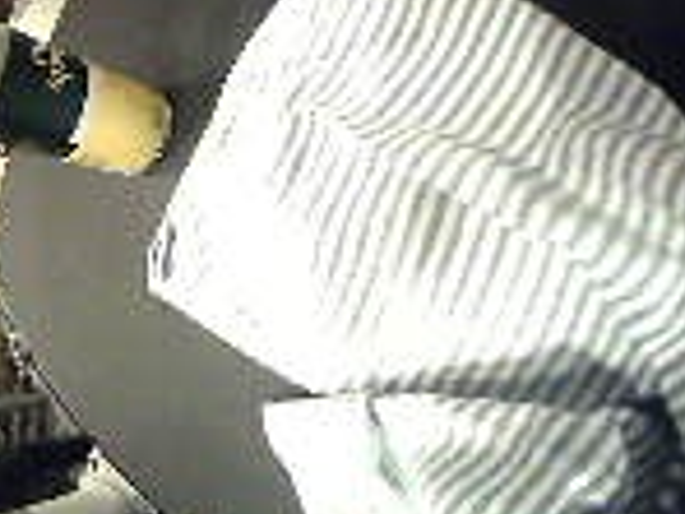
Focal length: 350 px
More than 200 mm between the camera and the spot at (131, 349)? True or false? true
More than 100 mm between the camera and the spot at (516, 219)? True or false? true
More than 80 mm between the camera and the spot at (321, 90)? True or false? true
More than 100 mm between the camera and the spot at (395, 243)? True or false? true
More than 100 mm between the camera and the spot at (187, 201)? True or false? true
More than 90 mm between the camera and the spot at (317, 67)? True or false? true
